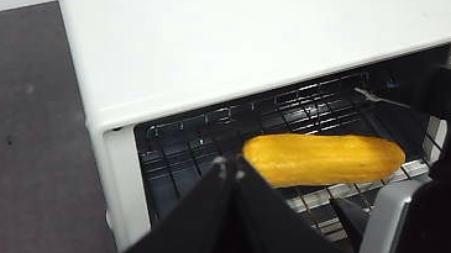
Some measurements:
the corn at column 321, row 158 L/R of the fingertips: Right.
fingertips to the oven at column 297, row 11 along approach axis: 12.4 in.
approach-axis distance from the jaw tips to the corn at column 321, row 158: 10.6 in.
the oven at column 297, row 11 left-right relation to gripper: Right.
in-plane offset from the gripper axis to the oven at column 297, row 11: 2.0 in to the right; 1.7 in down.
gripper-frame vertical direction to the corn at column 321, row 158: Down.
